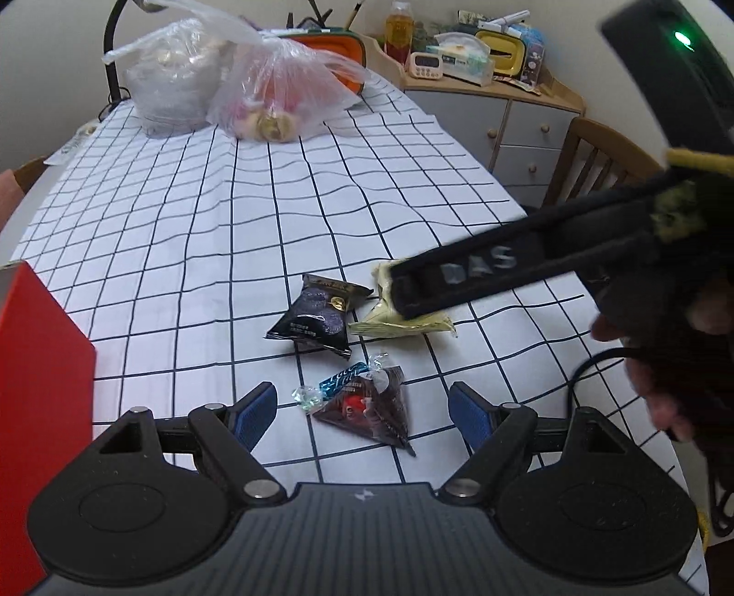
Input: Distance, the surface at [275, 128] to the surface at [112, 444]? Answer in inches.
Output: It's about 18.2 in.
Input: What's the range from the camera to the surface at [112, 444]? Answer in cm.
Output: The depth is 6.6 cm.
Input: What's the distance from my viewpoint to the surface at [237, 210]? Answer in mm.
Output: Approximately 330 mm.
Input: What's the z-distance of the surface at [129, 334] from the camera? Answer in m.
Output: Depth: 0.235 m.
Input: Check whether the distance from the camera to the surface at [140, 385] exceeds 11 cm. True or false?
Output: true
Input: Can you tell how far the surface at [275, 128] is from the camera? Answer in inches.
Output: I'd estimate 16.8 in.
